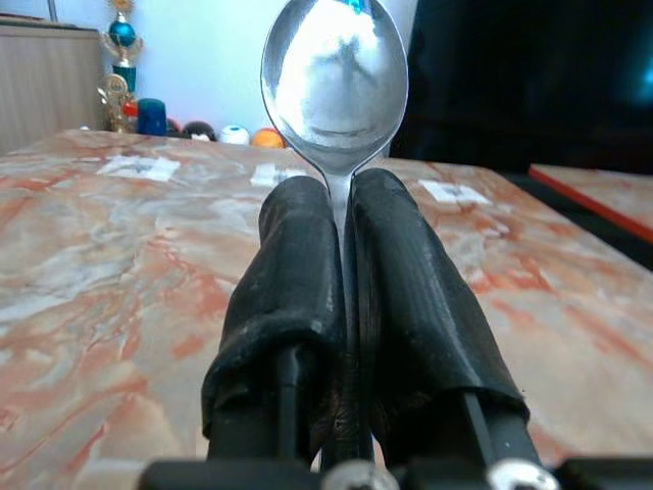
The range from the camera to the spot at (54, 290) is 33.1 cm.
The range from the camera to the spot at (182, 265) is 38.6 cm.
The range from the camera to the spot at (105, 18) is 112.9 cm.
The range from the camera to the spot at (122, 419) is 23.2 cm.
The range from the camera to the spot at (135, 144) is 75.9 cm.
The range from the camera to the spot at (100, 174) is 59.1 cm.
